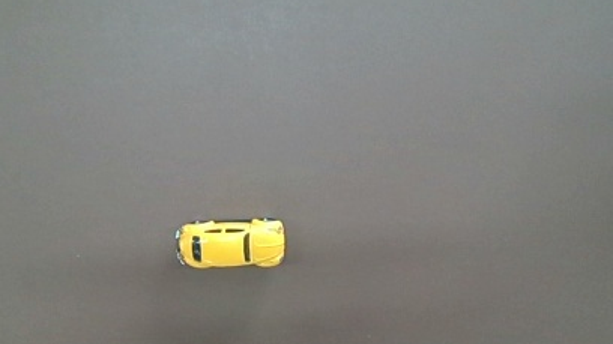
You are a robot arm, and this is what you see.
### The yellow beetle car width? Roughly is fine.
Just about 0.05 metres.

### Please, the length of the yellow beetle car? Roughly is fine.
close to 0.11 metres

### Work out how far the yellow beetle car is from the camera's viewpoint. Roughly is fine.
I'd say 0.57 metres.

